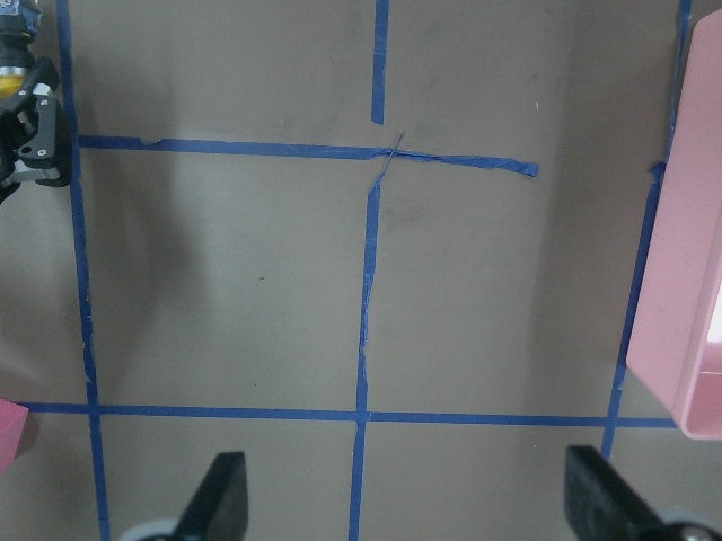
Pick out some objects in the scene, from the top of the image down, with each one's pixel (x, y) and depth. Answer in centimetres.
- blue tape: [381, 18], 39.9 cm
- blue tape: [676, 91], 41.8 cm
- blue tape: [529, 169], 43.0 cm
- blue tape: [86, 322], 45.1 cm
- pink object: [675, 348], 39.6 cm
- blue tape: [34, 407], 46.9 cm
- pink object: [12, 416], 45.0 cm
- blue tape: [624, 423], 49.2 cm
- blue tape: [358, 461], 49.2 cm

